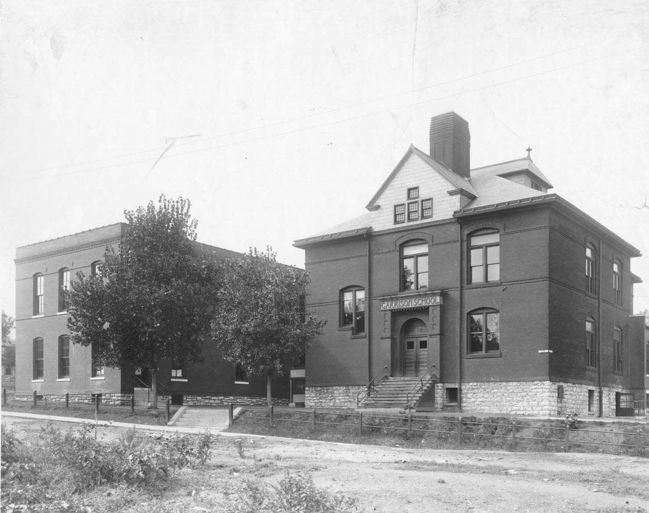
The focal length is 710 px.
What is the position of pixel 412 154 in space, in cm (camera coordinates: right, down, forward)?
(421, -487, 3412)

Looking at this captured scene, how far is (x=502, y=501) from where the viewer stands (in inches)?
492

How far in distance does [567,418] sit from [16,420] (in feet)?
69.2

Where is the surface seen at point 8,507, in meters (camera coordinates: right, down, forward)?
(-5.42, 4.32, 12.24)

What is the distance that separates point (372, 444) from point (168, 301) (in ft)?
37.4

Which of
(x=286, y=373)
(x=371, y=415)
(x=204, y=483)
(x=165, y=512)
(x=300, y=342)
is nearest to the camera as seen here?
(x=165, y=512)

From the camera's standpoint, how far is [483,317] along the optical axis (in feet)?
103

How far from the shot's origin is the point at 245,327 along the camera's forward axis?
30953mm

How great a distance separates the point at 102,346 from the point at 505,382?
57.0 ft

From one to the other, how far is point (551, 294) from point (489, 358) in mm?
3804

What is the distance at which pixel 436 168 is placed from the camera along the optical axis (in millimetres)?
33250

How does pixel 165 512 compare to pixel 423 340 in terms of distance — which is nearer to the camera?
pixel 165 512

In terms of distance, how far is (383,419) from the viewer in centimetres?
2653

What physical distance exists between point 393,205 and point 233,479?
71.4ft

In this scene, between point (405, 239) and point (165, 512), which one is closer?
point (165, 512)

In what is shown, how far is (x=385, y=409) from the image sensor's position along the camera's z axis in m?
30.1

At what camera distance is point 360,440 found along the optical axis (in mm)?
25484

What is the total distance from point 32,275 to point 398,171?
22.1 meters

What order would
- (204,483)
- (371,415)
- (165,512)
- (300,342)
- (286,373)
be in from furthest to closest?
(286,373) → (300,342) → (371,415) → (204,483) → (165,512)

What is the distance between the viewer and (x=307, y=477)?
14305mm

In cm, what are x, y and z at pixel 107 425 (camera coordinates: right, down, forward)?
(-763, 597, 2511)

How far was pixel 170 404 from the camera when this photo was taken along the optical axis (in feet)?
112
